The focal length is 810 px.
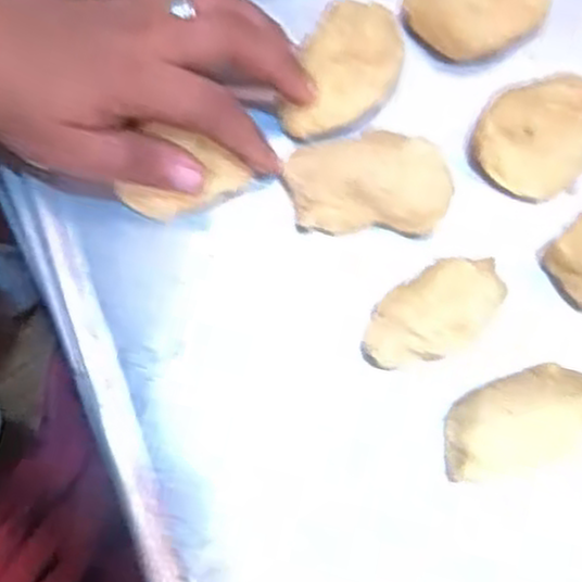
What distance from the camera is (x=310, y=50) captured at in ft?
1.198

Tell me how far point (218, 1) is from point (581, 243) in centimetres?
18.5

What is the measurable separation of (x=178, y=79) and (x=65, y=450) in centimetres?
46.8

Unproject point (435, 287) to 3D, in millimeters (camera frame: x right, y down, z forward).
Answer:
(60, 0, 338)

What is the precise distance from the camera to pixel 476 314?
337mm

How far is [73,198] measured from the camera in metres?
0.374

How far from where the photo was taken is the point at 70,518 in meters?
0.562

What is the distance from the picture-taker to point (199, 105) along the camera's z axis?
339 millimetres

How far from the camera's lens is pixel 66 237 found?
36.5 centimetres

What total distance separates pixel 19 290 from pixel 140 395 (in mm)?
380

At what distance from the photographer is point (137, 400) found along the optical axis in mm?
350

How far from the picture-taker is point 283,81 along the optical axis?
35.7 centimetres

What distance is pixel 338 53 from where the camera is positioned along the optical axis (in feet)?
1.200

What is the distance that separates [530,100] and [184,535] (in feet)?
0.781

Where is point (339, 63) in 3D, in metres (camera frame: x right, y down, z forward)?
(0.021, -0.099, 0.366)

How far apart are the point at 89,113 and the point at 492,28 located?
180 mm

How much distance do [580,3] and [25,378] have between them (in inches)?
23.11

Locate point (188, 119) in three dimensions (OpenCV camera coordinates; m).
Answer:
(-0.043, -0.070, 0.341)
